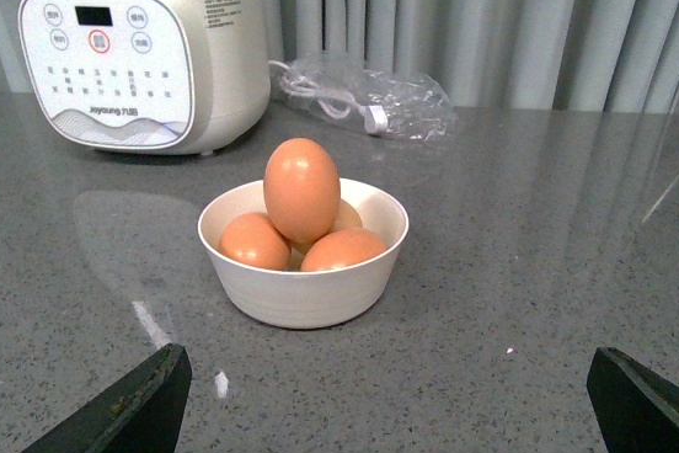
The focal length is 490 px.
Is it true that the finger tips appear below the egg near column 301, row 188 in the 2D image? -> Yes.
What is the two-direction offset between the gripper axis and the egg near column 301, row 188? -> The gripper should go 3 cm left and 3 cm down.
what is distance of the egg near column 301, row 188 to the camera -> I'd say 26 cm.
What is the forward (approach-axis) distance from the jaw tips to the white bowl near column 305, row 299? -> Something like 12 cm.
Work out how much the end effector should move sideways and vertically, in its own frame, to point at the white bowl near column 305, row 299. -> Shift 3 cm left and 7 cm down.
